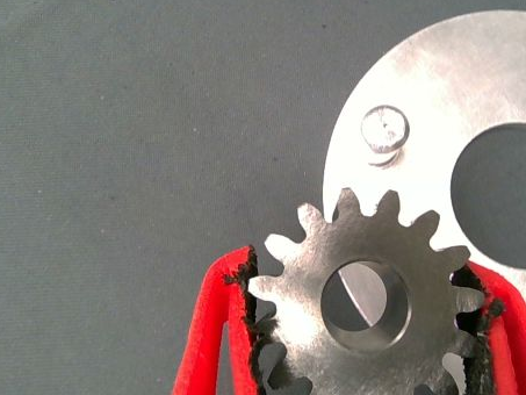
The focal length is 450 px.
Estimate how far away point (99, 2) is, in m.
0.167
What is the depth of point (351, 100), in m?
0.154
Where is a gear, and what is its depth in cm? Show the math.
Position in the image: (374, 365)
Edge pixels: (270, 332), (463, 288)
Size in pixels = sqrt((463 - 270)^2 + (332 - 288)^2) = 198 px
Physical size: about 3.4 cm
Depth = focal length * physical size / size in pixels = 450 * 3.4 / 198 = 7.7 cm
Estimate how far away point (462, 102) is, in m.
0.154
